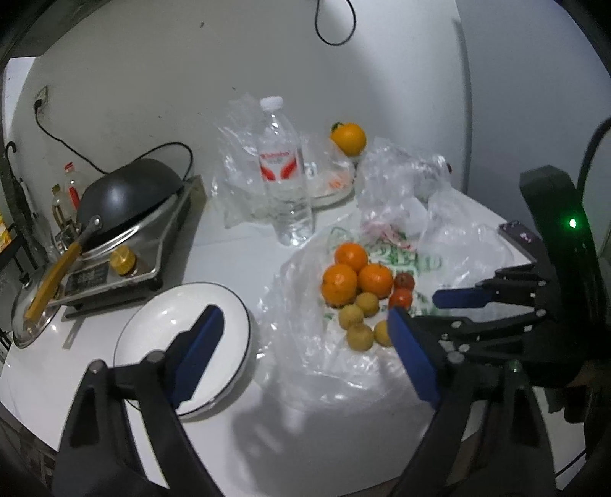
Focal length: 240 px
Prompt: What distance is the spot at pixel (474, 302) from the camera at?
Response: I'd say 15.5 cm.

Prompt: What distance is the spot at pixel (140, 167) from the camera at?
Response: I'd say 39.5 cm.

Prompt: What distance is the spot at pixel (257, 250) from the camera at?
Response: I'd say 38.0 cm.

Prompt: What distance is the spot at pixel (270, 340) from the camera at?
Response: I'd say 22.0 cm.

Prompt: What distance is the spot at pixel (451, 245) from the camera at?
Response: I'd say 30.0 cm.

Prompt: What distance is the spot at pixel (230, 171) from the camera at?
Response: I'd say 39.0 cm.

